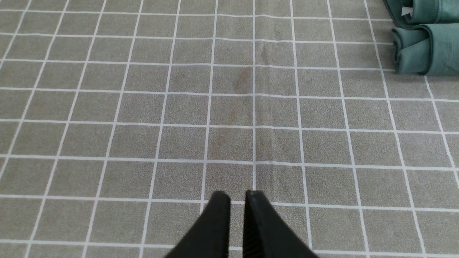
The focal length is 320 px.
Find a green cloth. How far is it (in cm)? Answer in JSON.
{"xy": [426, 44], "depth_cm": 33.4}
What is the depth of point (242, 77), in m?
0.354
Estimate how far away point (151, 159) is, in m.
0.308
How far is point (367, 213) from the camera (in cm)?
28.6
